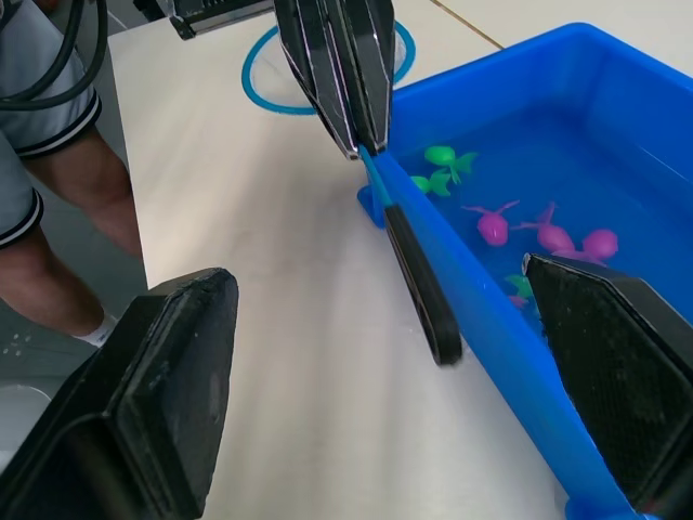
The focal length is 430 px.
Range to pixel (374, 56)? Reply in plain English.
Relative to the camera, pixel (374, 56) sits at a depth of 129 mm.
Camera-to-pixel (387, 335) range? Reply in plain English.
Pixel (387, 335) is at a depth of 262 mm.
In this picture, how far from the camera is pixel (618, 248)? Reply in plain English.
Relative to the camera, pixel (618, 248) sits at a depth of 252 mm.
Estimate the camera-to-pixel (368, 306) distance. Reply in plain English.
From the viewpoint of this photo, pixel (368, 306) is 275 mm away.
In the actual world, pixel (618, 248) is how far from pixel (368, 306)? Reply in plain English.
From pixel (618, 248) to pixel (368, 306) it is 154 mm.
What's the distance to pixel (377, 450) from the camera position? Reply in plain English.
The range from the camera to pixel (377, 450) is 225 mm.
